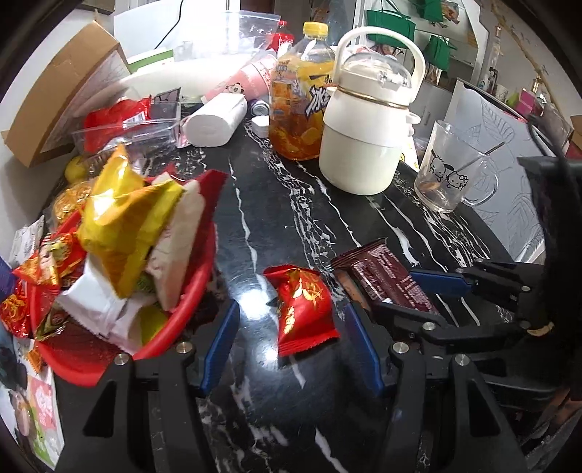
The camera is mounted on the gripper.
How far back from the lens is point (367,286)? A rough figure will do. 6 in
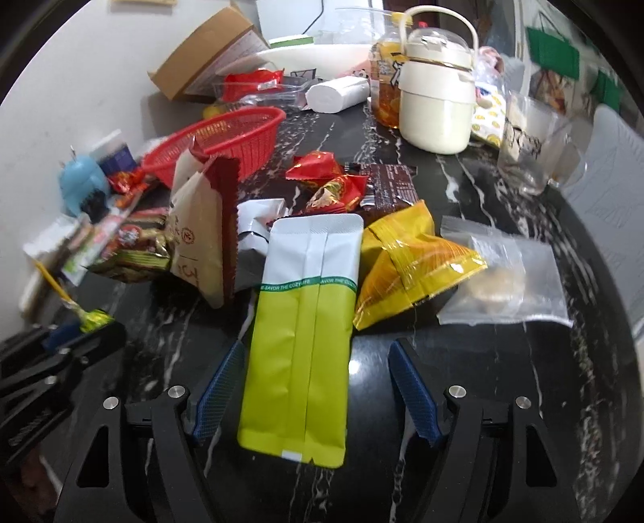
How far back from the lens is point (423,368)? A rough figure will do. 3 in
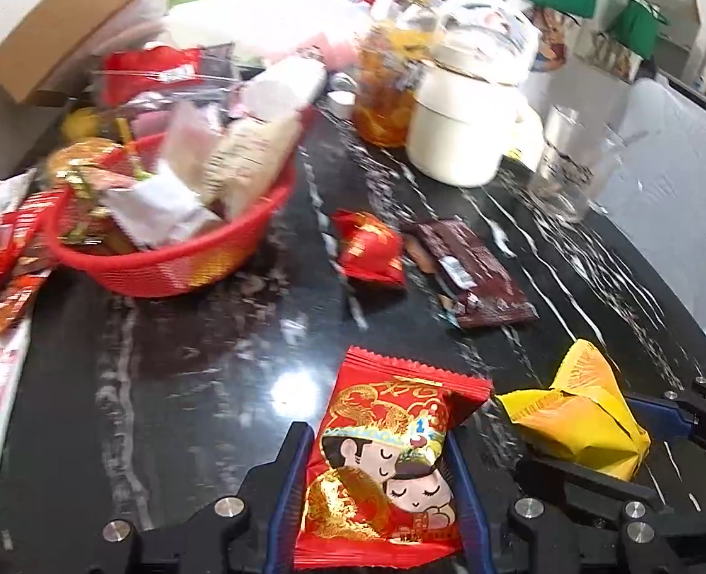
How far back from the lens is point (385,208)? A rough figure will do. 13 in
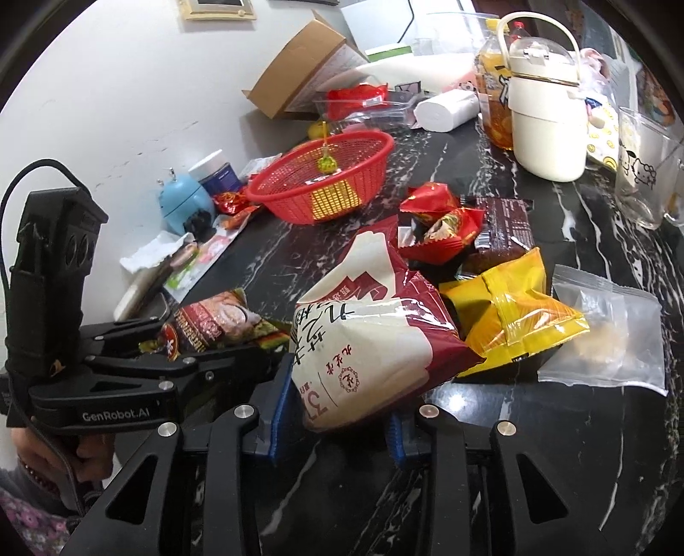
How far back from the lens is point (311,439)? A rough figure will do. 5 in
